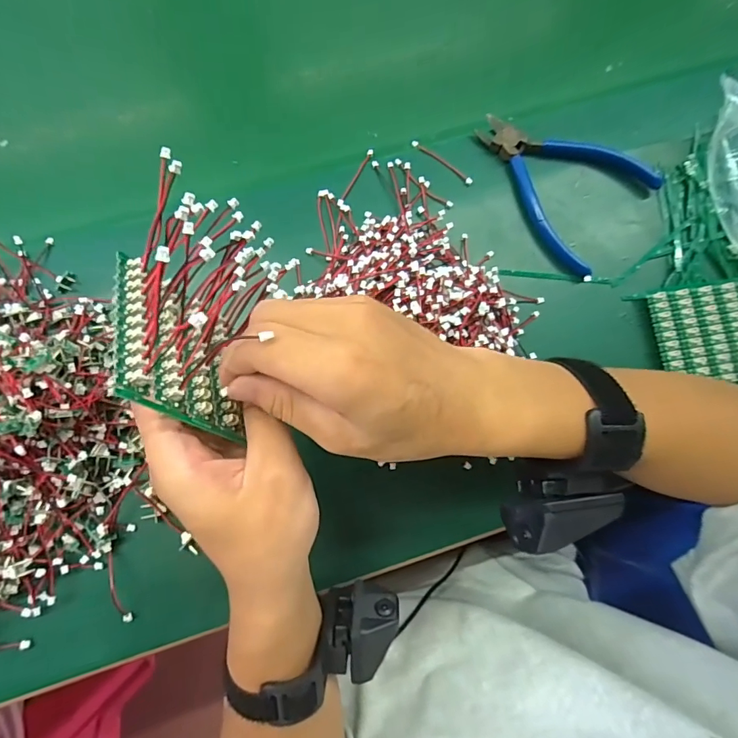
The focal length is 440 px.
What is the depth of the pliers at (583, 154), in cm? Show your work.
Edge pixels: (476, 132), (662, 184)
Physical span across the view ≈ 15.2 cm
Span in pixels = √((662 - 476)² + (184 - 132)²) = 193 px
Distance from the camera = focal length · physical span / span in pixels = 440 · 15.2 / 193 = 34.7 cm
